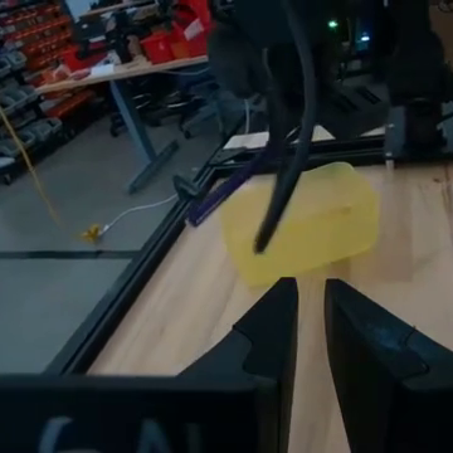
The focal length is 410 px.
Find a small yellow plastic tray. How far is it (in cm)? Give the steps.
Position in the image: (325, 233)
Edge pixels: (227, 243), (376, 194)
Apparent span = sqrt((376 - 227)^2 + (243 - 194)^2) = 157 px
Physical span ≈ 18.5 cm
Depth = focal length * physical span / apparent span = 410 * 18.5 / 157 = 48.3 cm
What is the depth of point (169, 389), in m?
0.04
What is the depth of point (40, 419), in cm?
3.4
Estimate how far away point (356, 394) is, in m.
0.08
